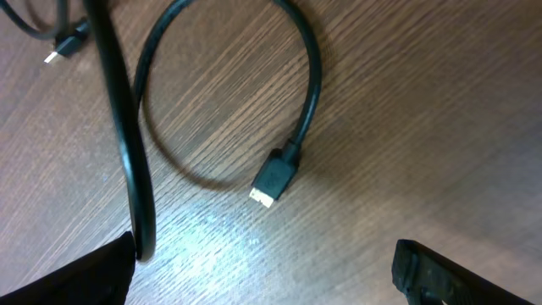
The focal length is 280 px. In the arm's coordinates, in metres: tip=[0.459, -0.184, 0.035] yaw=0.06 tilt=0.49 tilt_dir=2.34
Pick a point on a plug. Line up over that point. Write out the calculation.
Plug: at (70, 41)
Spot straight below the gripper: (296, 217)
Error right in the image ≈ -0.149 m
Error up in the image ≈ 0.099 m
Image right, in the arm's axes = (cos(yaw), sin(yaw)) = (cos(0.06), sin(0.06)) = (0.998, 0.060)
Image up, in the arm's axes = (-sin(yaw), cos(yaw)) = (-0.060, 0.998)
Move = error right × image right + error up × image up = -0.149 × (0.998, 0.060) + 0.099 × (-0.060, 0.998) = (-0.155, 0.090) m
Goal = tip + move = (0.459, -0.184) + (-0.155, 0.090) = (0.304, -0.094) m
Length of the move = √((-0.155)² + 0.090²) = 0.179 m
Lined up before the move (within 0.02 m)? 0.179 ≥ 0.02, so no
